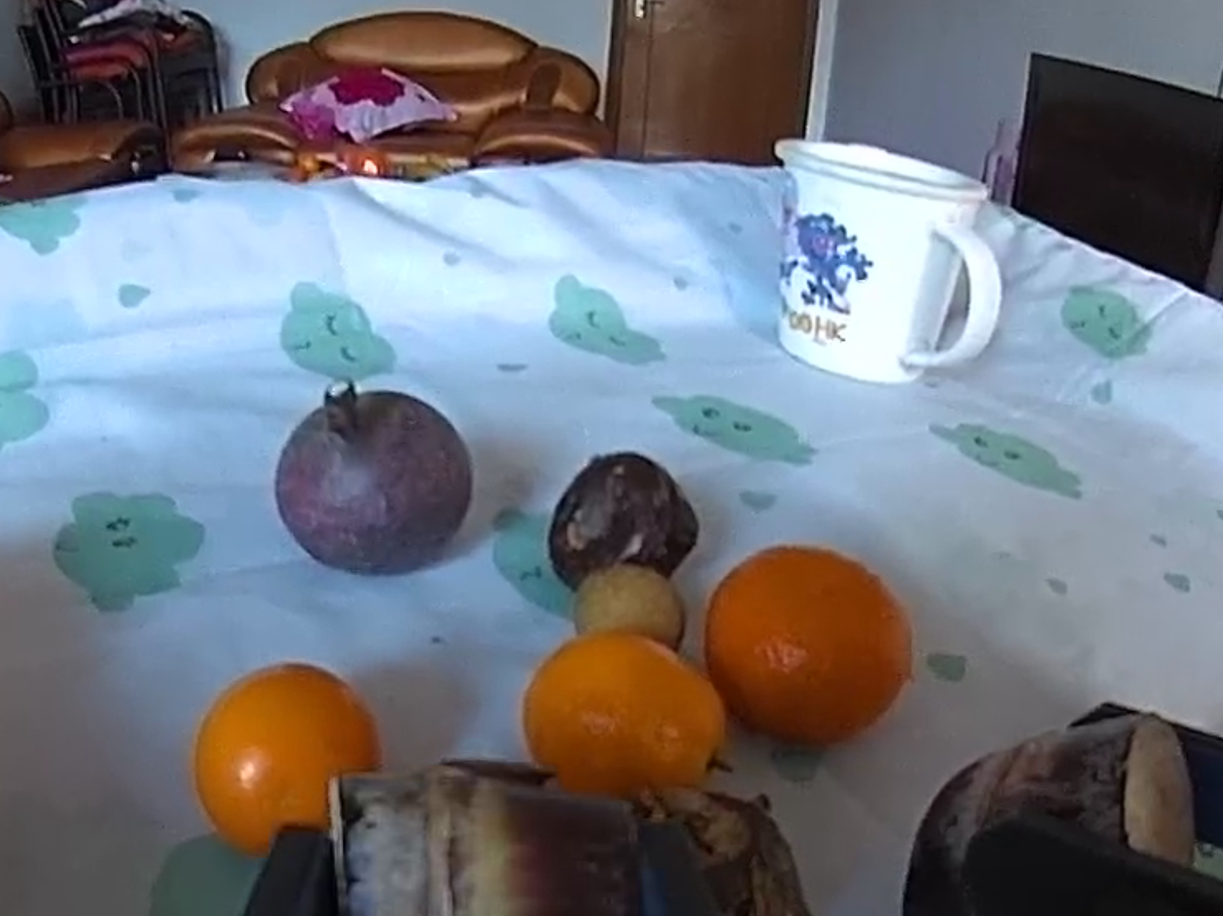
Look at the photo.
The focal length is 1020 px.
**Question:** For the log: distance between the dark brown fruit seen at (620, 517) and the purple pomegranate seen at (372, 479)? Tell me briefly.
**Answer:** 6.4 cm

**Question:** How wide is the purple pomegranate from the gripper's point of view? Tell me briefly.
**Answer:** Around 5.1 cm, I'd say.

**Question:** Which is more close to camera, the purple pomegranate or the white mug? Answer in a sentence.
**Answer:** The purple pomegranate is the nearer one.

